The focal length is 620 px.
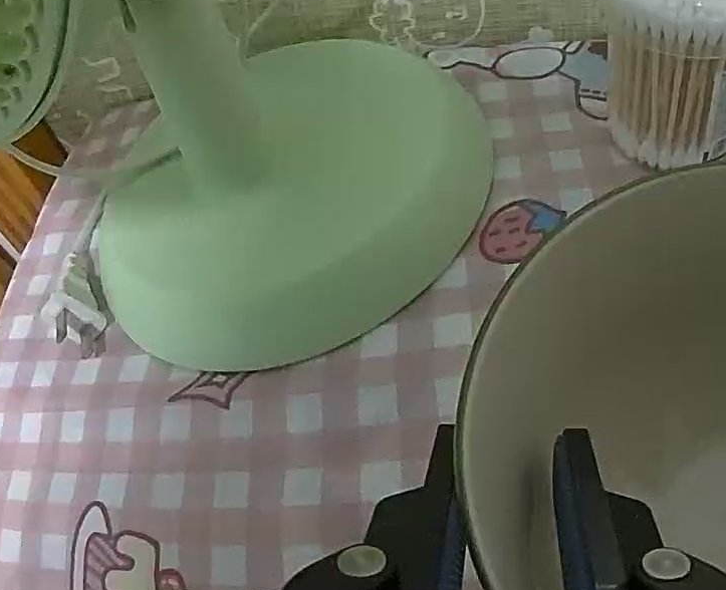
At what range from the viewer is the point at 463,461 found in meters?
0.10

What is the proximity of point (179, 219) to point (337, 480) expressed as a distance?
0.387 feet

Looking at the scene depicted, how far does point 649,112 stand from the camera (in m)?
0.20

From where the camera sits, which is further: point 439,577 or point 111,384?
point 111,384

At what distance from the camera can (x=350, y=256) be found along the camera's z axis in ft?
0.67

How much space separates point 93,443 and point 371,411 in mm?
107

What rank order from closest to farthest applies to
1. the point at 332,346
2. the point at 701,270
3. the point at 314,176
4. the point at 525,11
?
the point at 701,270 → the point at 332,346 → the point at 314,176 → the point at 525,11

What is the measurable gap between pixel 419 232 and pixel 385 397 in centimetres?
5.8

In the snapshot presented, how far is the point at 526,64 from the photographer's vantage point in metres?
0.27

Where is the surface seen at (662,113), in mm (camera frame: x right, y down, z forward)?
(105, -66, 195)

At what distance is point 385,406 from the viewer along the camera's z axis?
0.19 metres

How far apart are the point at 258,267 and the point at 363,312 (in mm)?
40

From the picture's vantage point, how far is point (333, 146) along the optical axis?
232 millimetres

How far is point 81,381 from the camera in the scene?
0.745ft

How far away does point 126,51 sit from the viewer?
320mm

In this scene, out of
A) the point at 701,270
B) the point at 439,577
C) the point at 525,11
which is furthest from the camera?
the point at 525,11

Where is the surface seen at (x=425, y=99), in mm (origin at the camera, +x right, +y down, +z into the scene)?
(23, -78, 237)

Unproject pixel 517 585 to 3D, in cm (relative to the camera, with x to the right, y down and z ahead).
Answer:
(2.3, 4.6, 8.8)

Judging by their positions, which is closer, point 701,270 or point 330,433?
point 701,270

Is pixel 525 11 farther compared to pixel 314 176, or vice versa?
pixel 525 11

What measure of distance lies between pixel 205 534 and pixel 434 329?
0.326 feet

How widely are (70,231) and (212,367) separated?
0.430 feet

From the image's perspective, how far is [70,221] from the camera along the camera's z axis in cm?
28.7
